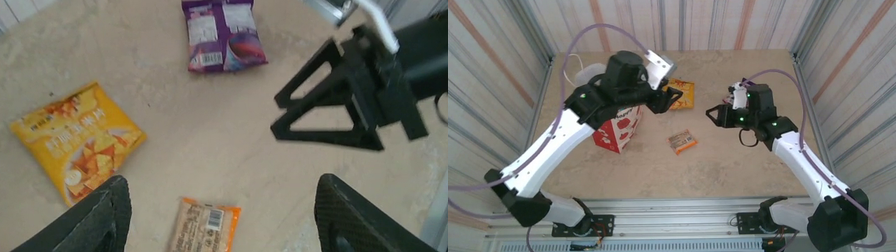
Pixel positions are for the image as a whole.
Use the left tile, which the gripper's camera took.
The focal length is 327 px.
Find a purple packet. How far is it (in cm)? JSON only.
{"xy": [223, 32], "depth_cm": 55.6}
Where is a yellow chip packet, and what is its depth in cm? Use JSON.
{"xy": [75, 141], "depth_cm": 45.1}
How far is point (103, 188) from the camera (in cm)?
8.3
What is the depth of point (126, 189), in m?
0.092
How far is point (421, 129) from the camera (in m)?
0.212
